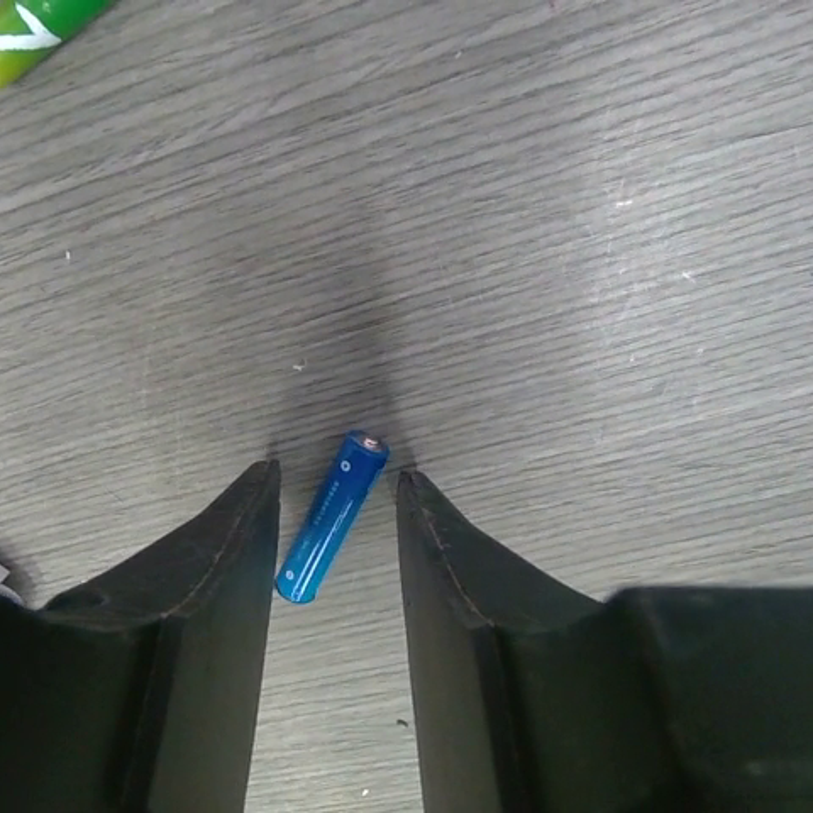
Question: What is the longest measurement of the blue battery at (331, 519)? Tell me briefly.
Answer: It's about 0.042 m long.

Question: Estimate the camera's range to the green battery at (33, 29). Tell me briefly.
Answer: Looks like 0.114 m.

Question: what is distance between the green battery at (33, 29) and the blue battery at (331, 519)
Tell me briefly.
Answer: About 0.109 m, straight-line.

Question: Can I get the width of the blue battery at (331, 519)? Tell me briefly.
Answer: Approximately 0.010 m.

